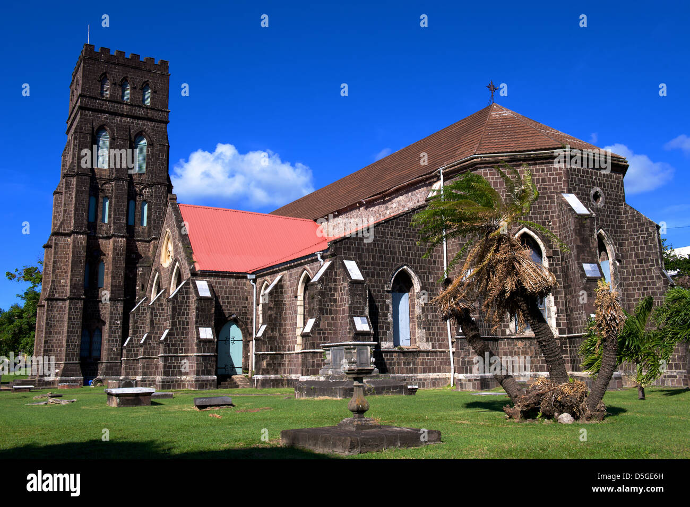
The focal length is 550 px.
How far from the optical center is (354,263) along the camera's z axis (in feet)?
66.0

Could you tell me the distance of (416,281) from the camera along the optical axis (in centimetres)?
2159

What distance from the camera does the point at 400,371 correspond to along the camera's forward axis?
2064 centimetres

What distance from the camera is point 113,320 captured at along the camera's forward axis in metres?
37.8

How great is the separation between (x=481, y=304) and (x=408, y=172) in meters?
8.95

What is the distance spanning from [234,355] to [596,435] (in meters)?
19.8

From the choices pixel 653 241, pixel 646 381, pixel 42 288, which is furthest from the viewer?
pixel 42 288

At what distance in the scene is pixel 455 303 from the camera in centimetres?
1218

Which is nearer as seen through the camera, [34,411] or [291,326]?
[34,411]

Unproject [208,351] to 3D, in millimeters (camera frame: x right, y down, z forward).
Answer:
(-5995, 4284, 24266)

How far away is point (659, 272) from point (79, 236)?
34.3 m

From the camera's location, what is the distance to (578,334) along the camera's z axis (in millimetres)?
18812

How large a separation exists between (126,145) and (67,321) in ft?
43.2

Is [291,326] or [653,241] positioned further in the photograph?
[291,326]

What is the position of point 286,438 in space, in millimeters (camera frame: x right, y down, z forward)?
(-908, 2893, 8641)

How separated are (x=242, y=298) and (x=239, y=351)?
2572 mm

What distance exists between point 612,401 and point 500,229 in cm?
669

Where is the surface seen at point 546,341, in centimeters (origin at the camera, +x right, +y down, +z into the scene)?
(418, 182, 1144)

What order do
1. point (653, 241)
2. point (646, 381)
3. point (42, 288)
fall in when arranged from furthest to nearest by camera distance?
point (42, 288) > point (653, 241) > point (646, 381)

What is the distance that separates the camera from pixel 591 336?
1194cm

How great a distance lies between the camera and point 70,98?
142ft

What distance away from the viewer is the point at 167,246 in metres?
30.5
